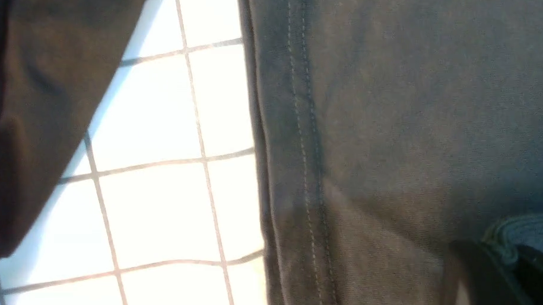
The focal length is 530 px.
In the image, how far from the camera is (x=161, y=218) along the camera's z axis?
202mm

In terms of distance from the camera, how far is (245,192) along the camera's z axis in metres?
0.20

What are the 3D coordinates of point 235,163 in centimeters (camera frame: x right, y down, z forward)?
(-1.3, 0.4, 19.4)

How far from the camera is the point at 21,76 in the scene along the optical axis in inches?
7.04

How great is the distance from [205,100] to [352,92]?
0.171 ft

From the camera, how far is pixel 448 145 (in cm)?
17.8

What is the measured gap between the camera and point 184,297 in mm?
207

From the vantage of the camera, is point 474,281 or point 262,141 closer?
point 474,281

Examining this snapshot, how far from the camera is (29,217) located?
0.20 metres

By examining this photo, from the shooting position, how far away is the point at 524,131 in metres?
0.18

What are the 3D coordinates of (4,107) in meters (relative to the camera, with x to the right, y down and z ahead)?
(-0.087, -0.015, 0.178)

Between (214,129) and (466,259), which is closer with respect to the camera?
(466,259)

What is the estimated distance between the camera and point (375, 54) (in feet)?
0.59

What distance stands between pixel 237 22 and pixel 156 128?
4.8 centimetres

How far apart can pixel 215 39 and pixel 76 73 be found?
4.8 centimetres

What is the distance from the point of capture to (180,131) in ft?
0.63

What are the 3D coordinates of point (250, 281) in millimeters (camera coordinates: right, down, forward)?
(-8, 48, 200)

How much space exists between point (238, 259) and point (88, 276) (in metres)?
0.06

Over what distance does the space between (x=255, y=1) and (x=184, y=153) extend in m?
0.06

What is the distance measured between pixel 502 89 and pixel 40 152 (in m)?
0.16

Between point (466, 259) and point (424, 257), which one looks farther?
point (424, 257)
